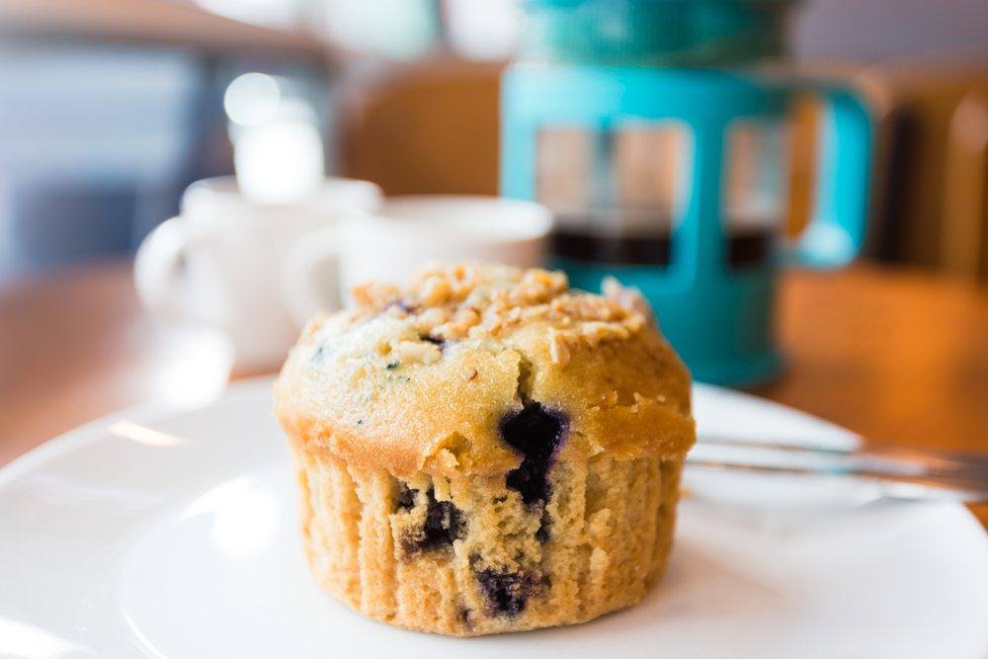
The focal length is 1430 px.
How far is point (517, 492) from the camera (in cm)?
31.7
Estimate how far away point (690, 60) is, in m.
0.461
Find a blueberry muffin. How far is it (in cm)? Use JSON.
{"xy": [486, 449], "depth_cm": 30.9}
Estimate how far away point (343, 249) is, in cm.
47.4
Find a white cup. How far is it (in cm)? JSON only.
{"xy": [413, 244], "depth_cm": 45.3}
